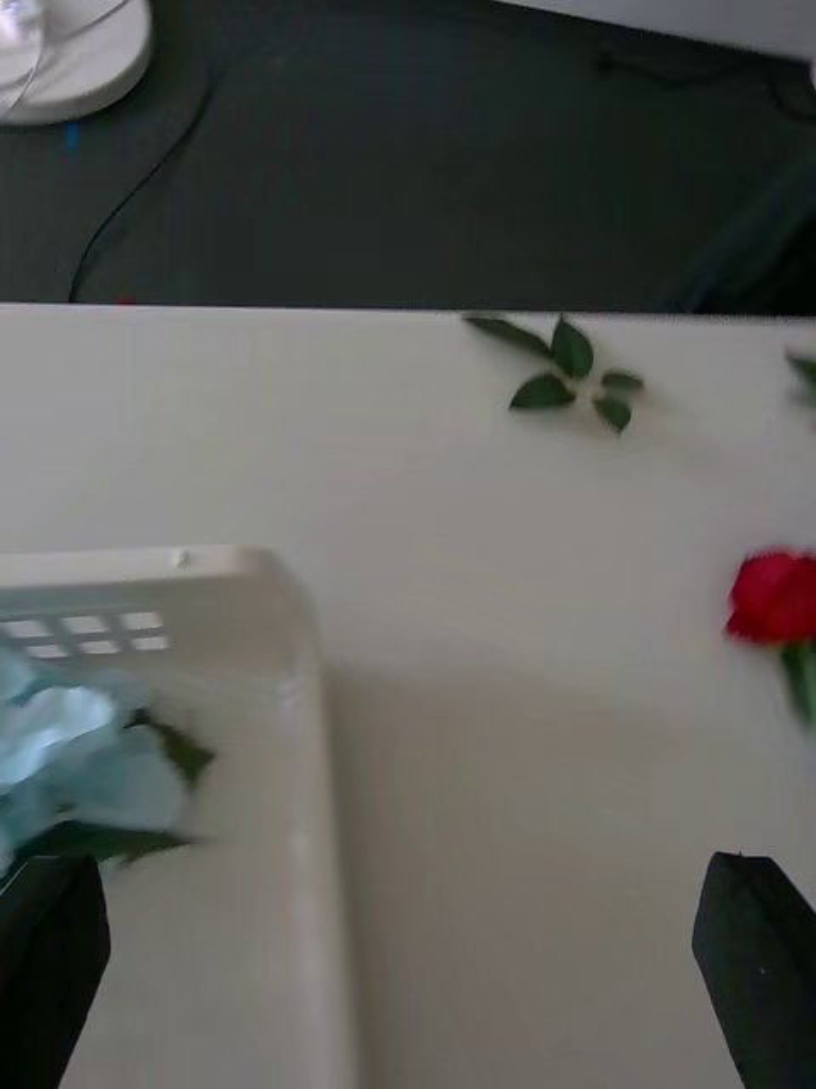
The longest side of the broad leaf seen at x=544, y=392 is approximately 4.2cm.
